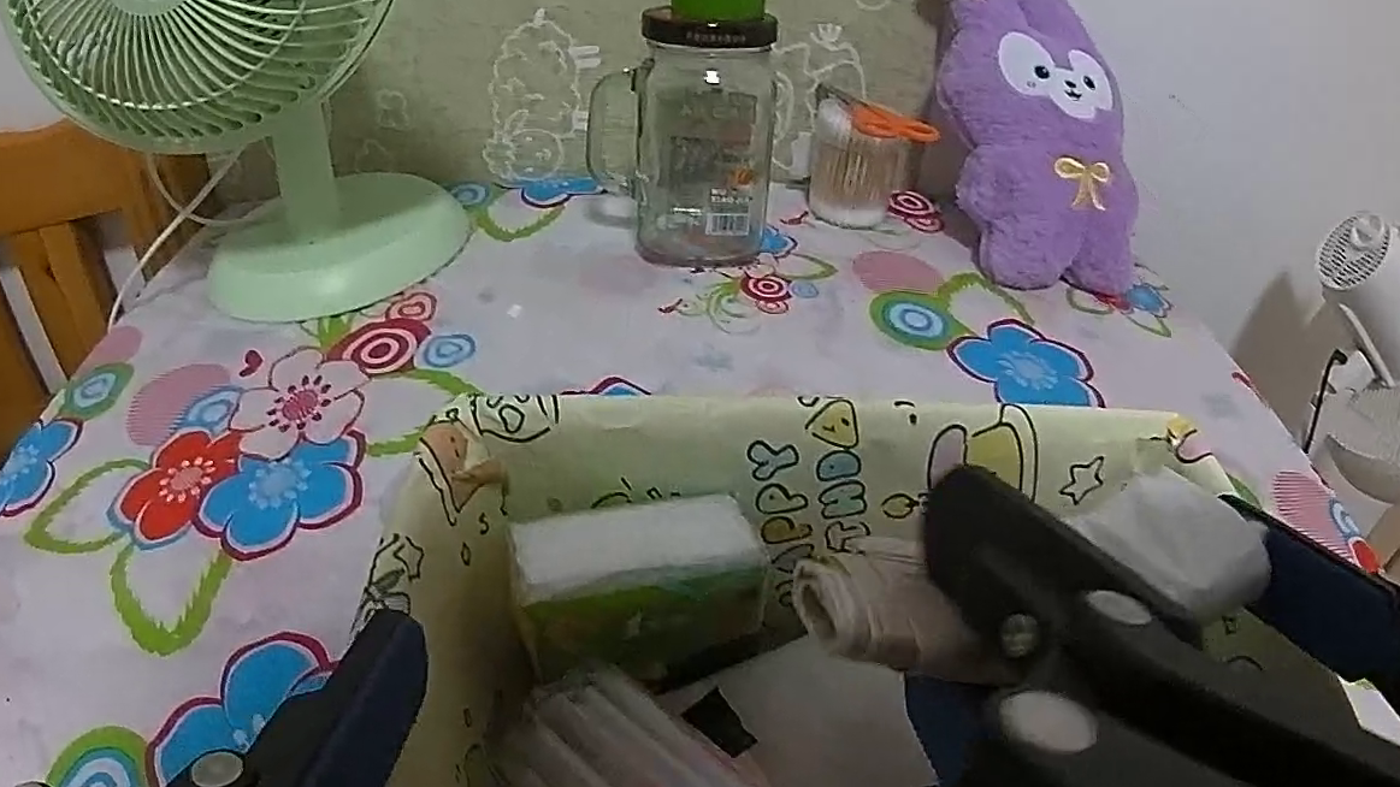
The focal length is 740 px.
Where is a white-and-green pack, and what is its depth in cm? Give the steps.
Pixel: (643, 572)
Endpoints: (514, 608), (768, 572)
Size in the image = sqrt((768 - 514)**2 + (608 - 572)**2) = 257 px
Real size ~ 5.4 cm
Distance from the camera = focal length * real size / size in the image = 740 * 5.4 / 257 = 15.5 cm
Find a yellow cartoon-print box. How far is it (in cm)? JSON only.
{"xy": [462, 536], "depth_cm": 15.4}
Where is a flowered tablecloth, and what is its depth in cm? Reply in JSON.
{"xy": [655, 319], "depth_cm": 37.3}
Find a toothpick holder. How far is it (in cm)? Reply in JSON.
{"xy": [854, 169], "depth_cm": 44.1}
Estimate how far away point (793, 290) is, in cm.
39.8
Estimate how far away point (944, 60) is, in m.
0.425
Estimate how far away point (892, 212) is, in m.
0.491
